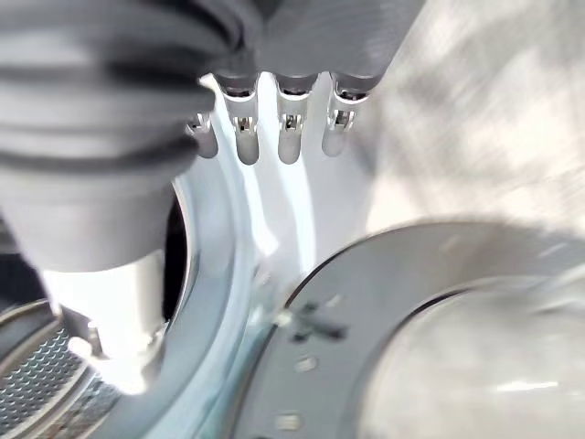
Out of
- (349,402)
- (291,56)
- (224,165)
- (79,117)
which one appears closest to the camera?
(79,117)

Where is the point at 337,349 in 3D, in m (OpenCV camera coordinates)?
(0.041, 0.080, 0.198)

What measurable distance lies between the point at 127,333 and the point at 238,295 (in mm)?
185

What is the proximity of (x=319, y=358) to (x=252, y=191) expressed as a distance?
171 millimetres

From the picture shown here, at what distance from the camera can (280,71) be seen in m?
0.086

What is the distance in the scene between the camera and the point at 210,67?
6.4 centimetres

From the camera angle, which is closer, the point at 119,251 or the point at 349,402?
the point at 119,251

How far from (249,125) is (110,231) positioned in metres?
0.135

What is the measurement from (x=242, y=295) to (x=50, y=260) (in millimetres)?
209

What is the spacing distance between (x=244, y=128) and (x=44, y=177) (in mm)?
145

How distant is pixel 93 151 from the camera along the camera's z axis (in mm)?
53

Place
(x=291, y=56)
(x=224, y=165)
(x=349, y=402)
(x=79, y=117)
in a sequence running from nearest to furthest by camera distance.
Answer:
(x=79, y=117) < (x=291, y=56) < (x=349, y=402) < (x=224, y=165)

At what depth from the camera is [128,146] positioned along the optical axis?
57 mm

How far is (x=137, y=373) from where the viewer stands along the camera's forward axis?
9.2 centimetres

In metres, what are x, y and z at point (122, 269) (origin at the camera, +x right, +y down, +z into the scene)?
(-0.038, 0.009, 0.070)

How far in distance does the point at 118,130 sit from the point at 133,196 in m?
0.014

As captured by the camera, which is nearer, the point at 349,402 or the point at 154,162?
the point at 154,162

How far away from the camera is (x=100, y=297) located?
0.073 metres

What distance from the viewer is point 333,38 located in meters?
0.078

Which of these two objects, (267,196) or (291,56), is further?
(267,196)

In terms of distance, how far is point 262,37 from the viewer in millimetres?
69

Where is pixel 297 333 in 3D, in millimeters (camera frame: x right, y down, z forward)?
(14, 75, 214)

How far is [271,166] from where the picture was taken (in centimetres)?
31.8
